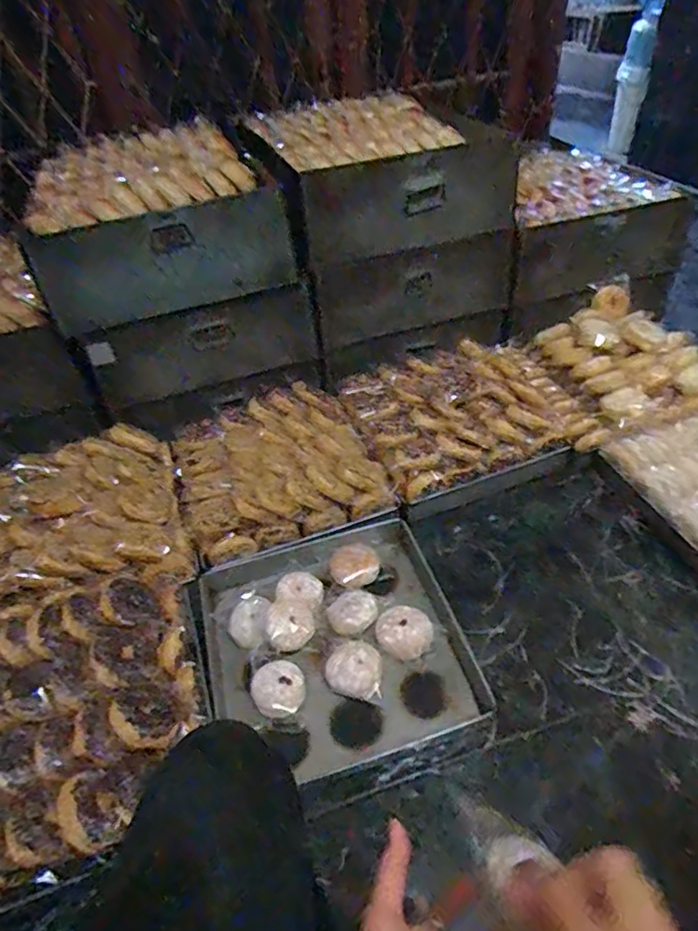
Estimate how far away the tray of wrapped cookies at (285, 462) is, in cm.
119.8
